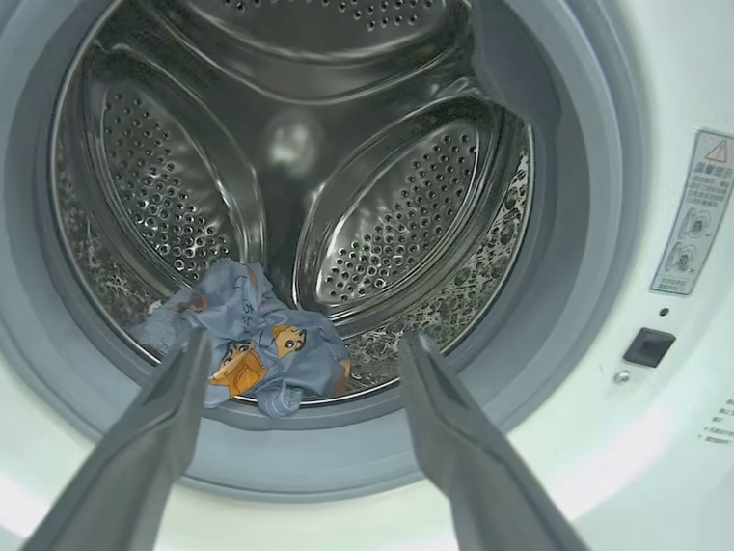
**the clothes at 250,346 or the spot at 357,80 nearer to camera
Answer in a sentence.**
The clothes at 250,346 are the nearer one.

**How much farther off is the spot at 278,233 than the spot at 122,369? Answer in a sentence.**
The gap is 306 mm.

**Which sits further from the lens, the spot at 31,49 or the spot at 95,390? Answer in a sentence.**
The spot at 95,390 is the more distant one.

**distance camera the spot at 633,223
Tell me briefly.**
Estimated at 232 mm.

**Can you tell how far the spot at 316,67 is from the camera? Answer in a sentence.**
That's 481 mm.

